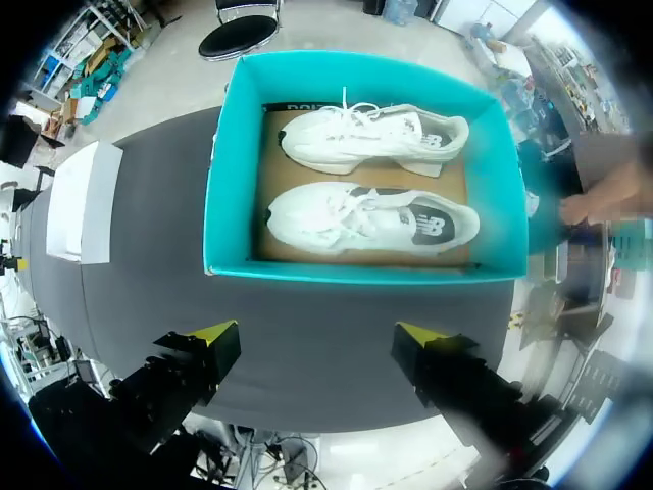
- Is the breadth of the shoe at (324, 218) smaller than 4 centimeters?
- No
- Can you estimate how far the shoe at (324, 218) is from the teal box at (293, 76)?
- About 22 centimeters
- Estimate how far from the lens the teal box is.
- About 24 centimeters
